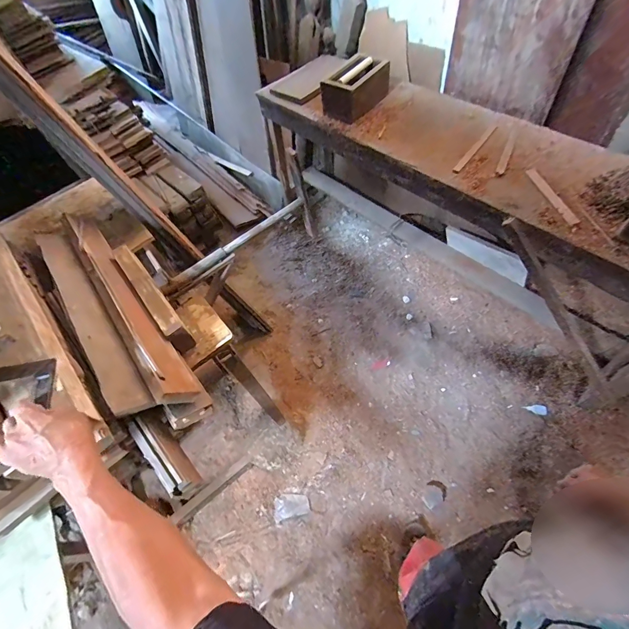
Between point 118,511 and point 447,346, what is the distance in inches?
56.81

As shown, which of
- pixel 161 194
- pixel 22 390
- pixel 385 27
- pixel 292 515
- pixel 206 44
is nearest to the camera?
pixel 22 390

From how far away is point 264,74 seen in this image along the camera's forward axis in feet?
5.82

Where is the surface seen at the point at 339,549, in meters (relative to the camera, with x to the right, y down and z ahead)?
(0.087, 0.831, 1.220)

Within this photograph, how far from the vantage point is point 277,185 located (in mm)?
2095

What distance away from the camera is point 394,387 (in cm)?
150.6

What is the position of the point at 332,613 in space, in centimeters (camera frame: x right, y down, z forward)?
(6.0, 97.4, 112.2)

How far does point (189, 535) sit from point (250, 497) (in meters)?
0.24

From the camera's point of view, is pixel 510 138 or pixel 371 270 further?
pixel 371 270

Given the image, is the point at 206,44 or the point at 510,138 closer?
the point at 510,138

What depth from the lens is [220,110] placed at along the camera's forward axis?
2.20m

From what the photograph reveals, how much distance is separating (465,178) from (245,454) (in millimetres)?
1221

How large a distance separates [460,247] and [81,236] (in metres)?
1.40

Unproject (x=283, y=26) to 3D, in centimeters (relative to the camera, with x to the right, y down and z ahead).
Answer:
(-14.3, -133.0, 158.9)

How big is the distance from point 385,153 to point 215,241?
1037mm

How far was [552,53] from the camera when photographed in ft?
3.31

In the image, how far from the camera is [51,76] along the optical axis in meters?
1.56

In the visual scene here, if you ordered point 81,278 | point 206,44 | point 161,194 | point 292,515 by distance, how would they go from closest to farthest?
point 81,278
point 292,515
point 161,194
point 206,44

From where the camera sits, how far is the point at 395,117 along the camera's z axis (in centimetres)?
123.1

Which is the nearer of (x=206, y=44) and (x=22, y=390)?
(x=22, y=390)

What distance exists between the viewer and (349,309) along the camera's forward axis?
5.696 feet

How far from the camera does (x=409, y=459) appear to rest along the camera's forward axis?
1344 millimetres

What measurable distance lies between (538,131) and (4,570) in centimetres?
168.3
